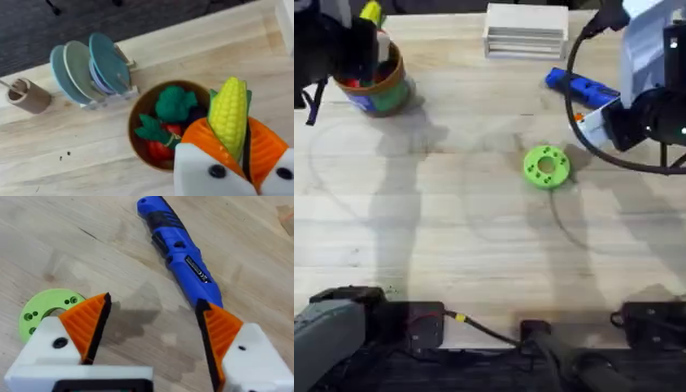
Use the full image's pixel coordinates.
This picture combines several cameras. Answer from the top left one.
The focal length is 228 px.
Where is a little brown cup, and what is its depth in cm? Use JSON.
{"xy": [29, 95], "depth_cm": 46.3}
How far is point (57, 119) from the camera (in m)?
0.49
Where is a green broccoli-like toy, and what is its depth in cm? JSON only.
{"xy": [175, 104], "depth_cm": 32.6}
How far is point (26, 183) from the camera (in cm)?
45.0
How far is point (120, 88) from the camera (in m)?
0.42
